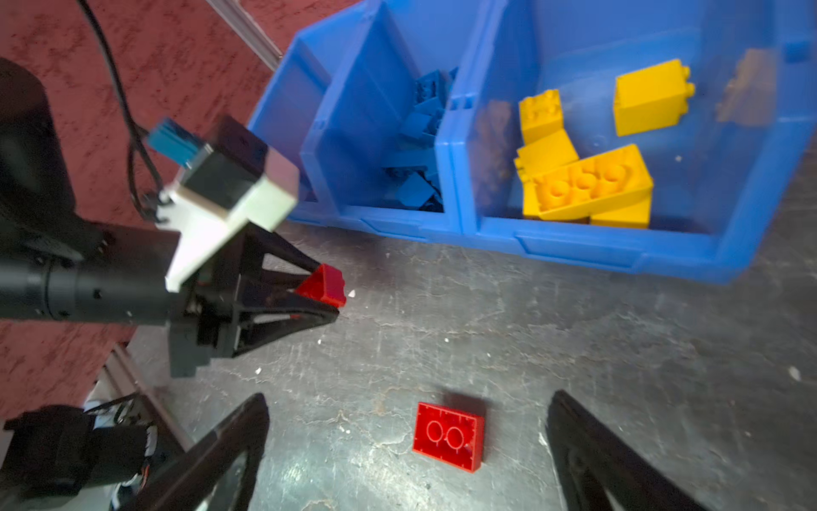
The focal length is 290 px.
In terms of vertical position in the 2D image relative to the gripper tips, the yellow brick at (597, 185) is further up.
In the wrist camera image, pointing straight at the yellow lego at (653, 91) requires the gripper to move up.
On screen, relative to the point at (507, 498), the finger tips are higher.
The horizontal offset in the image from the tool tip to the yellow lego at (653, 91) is 18.4 cm right.
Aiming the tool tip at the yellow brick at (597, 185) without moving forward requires 12.7 cm right and 3.9 cm up.
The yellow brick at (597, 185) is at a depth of 19.0 cm.
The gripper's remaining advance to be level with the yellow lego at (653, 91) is 17.8 cm.
